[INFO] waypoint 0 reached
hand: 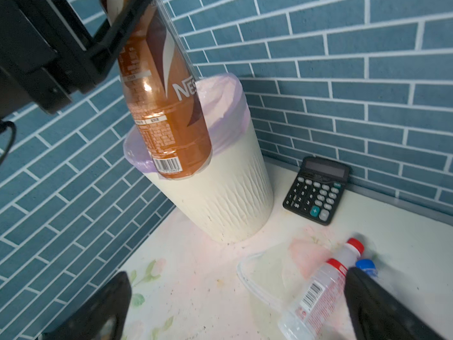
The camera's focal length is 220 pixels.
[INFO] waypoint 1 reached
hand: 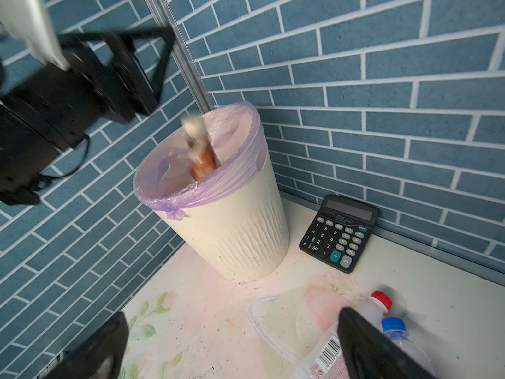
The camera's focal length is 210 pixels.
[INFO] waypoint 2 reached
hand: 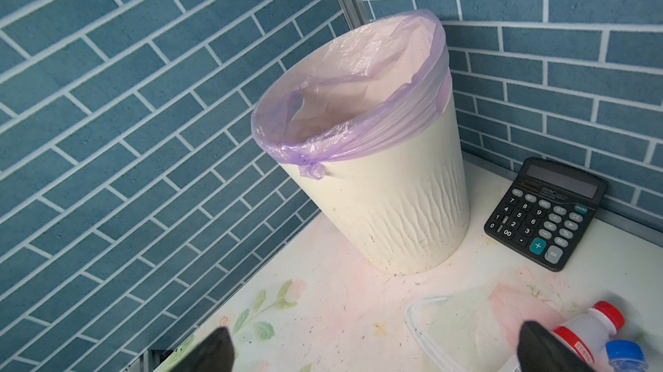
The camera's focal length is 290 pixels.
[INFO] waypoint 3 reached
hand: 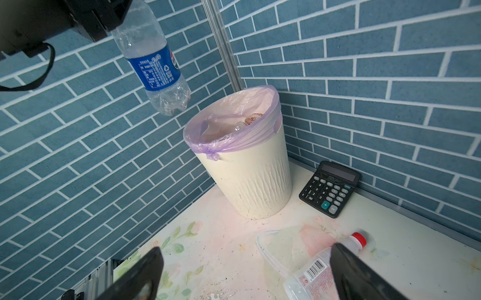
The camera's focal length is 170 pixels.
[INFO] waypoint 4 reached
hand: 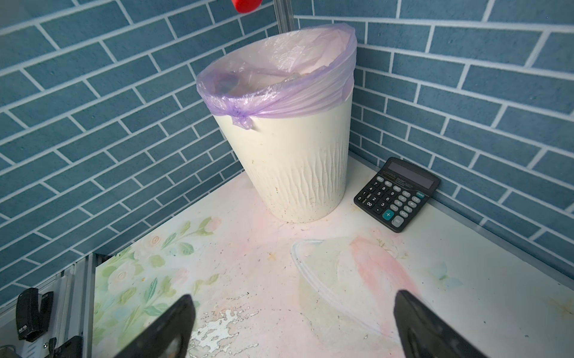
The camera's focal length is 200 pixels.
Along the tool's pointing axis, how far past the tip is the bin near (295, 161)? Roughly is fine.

About 0.25 metres

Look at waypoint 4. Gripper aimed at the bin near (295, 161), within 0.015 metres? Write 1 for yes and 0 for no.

0

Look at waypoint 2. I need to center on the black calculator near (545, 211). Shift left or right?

Right

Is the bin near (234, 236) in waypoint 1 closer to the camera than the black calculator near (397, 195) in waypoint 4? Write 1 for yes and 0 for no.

1

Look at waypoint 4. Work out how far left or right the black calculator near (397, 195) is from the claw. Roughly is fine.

Right 0.24 metres

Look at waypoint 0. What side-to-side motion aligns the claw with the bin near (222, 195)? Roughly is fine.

Left 0.02 metres

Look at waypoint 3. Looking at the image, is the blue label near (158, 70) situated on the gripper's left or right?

Left

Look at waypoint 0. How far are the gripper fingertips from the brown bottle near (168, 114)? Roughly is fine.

About 0.12 metres

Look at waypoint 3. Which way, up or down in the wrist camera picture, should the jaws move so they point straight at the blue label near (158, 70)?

Up

